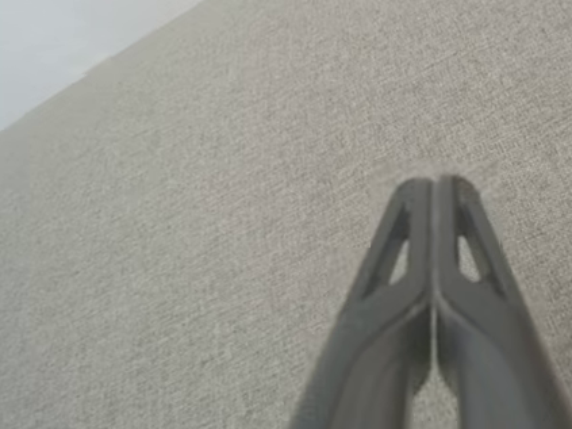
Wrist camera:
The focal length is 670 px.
is the spot at (242, 343) further away than 50 centimetres from cam
Return JSON.
Answer: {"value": false}
How far back from the lens is the spot at (265, 334)? [centimetres] Return JSON.
Answer: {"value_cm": 21.7}
Which one is farther, camera-wise: the spot at (336, 238) or the spot at (14, 157)? Return JSON.
Answer: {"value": "spot at (14, 157)"}
Which is the more distant of the spot at (161, 15) and the spot at (331, 187)? Return JSON.
Answer: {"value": "spot at (161, 15)"}
What's the depth to the spot at (250, 366)? [centimetres] Return JSON.
Answer: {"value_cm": 21.4}
The spot at (336, 238) from the spot at (250, 366), distance? [centimetres] Return JSON.
Answer: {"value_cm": 4.7}
